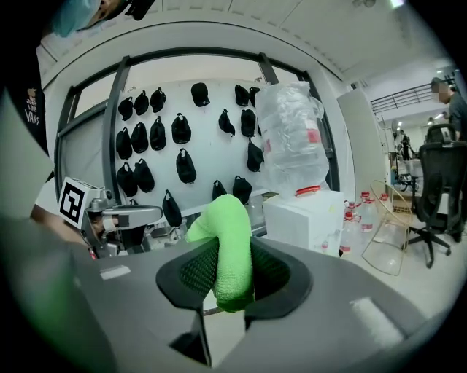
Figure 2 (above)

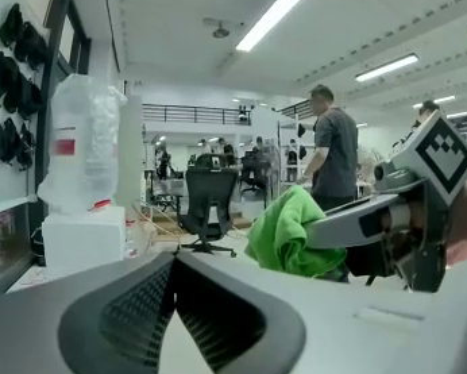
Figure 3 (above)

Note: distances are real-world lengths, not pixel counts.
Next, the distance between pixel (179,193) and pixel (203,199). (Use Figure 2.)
19.8 centimetres
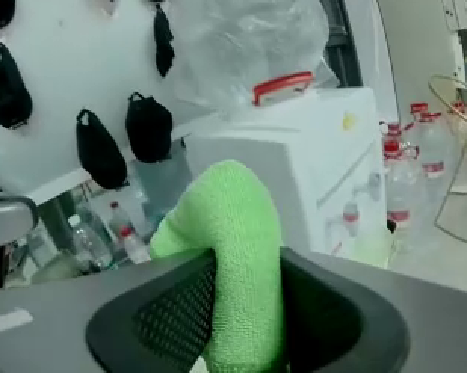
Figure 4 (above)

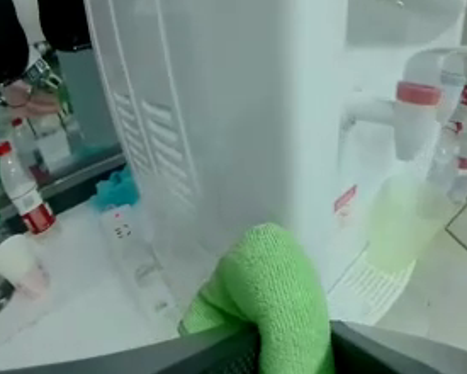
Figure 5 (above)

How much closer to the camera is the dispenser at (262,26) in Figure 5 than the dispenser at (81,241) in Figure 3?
46.9 centimetres
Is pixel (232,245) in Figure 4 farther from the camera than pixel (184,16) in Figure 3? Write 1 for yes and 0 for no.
0
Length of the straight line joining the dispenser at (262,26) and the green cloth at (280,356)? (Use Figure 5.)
11.6 centimetres
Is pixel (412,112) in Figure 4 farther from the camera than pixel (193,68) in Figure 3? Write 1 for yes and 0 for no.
0
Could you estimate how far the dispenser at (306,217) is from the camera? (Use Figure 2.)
29.9 centimetres
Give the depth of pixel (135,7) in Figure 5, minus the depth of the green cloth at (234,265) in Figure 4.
3.7 centimetres
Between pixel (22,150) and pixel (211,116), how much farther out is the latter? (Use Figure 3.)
367.9 centimetres
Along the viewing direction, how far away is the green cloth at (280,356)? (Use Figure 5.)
8.5 centimetres
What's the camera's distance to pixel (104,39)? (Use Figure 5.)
20.1 centimetres
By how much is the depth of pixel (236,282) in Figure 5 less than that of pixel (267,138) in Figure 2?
34.0 centimetres
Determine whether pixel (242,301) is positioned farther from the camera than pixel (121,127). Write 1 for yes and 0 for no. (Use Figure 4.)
0
